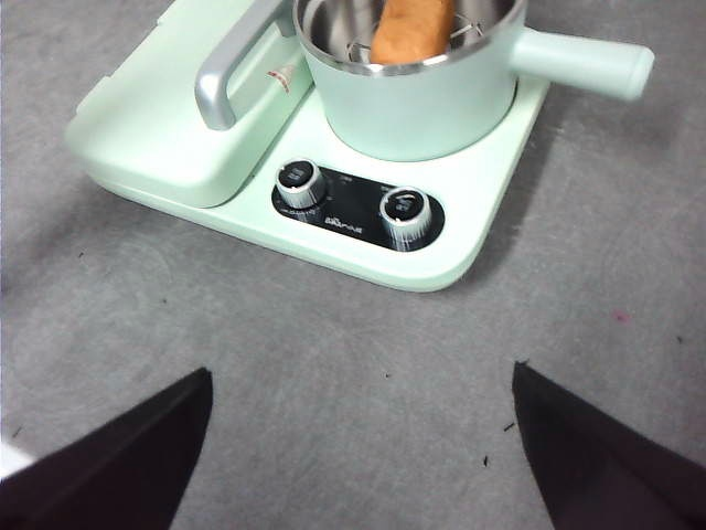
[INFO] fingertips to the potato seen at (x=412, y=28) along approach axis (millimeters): 255
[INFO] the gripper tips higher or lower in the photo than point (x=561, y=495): higher
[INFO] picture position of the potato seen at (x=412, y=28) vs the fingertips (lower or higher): higher
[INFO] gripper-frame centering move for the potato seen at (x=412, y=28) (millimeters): right 32 / up 97
